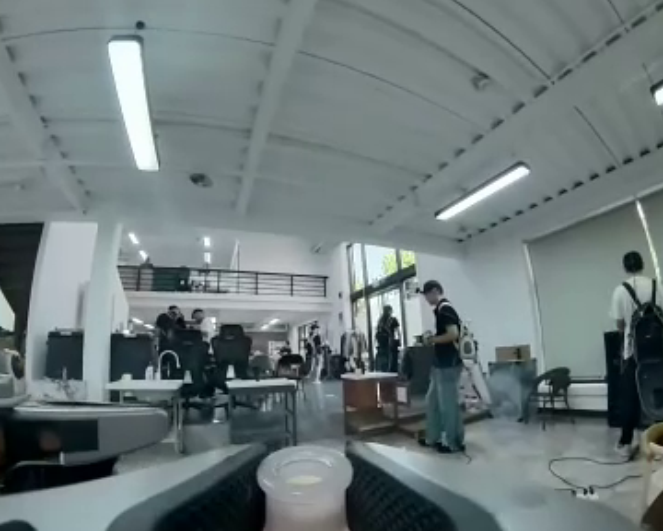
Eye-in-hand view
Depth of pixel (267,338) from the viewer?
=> 234.6 inches
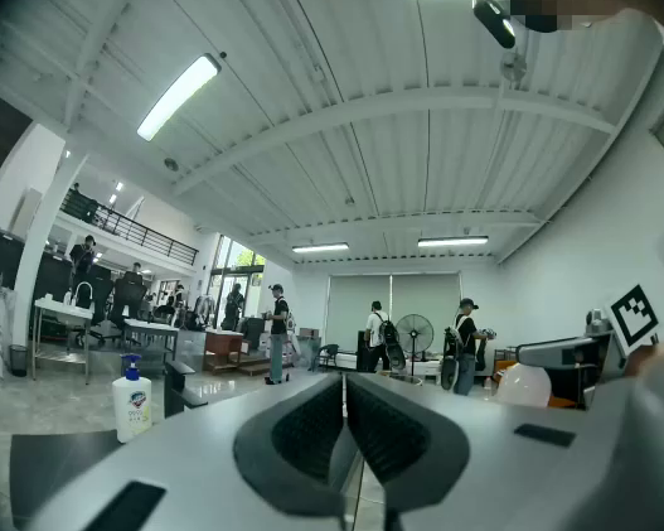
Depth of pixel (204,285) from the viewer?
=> 255.4 inches
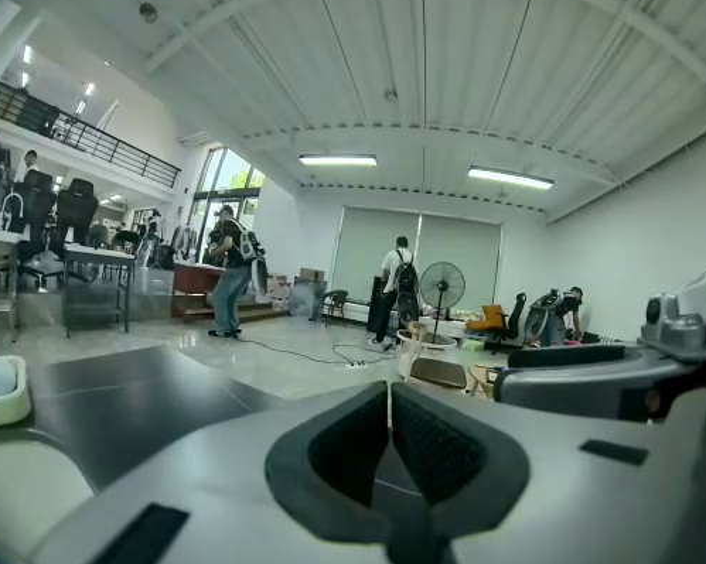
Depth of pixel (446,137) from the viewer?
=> 98.8 inches
